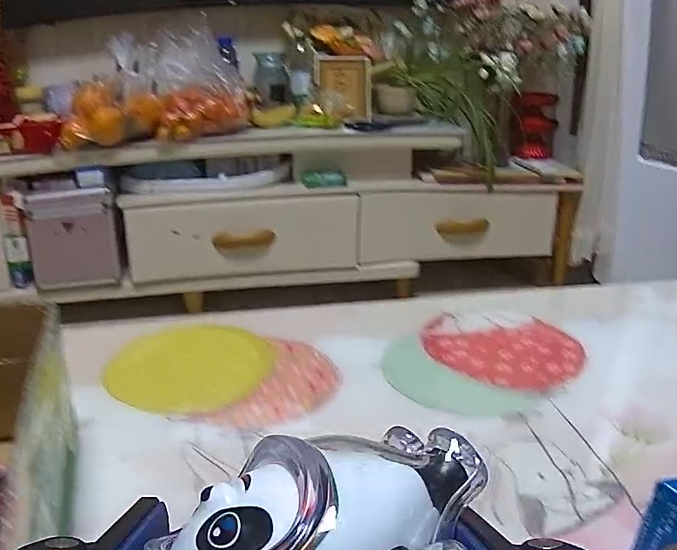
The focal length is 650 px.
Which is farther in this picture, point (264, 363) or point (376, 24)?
point (376, 24)

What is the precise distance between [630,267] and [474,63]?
2.374 feet

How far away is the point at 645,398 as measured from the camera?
0.486 m

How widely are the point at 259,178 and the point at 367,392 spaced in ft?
3.589

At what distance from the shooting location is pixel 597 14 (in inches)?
65.67

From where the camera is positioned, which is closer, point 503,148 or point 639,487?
point 639,487

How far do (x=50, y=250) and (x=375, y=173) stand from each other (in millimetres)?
809

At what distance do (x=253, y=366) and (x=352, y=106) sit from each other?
47.51 inches

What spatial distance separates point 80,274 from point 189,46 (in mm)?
605

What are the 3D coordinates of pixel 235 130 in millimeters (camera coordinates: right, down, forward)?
(-241, -346, 1506)

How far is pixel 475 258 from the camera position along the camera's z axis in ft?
6.014

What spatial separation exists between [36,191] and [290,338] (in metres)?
1.079

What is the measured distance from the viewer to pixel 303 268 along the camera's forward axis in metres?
1.595

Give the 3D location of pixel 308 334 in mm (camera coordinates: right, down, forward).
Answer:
(-27, 53, 578)

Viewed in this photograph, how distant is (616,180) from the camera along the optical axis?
1.705 m

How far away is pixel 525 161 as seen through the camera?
68.72 inches

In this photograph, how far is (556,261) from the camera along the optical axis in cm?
176.9

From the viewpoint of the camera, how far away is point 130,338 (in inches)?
22.49

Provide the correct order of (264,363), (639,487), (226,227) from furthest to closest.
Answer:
(226,227) > (264,363) > (639,487)

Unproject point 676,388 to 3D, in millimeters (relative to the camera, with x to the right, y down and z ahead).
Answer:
(291, 89, 497)

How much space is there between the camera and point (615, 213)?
171.6 cm

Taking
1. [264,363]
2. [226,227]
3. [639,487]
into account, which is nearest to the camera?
[639,487]
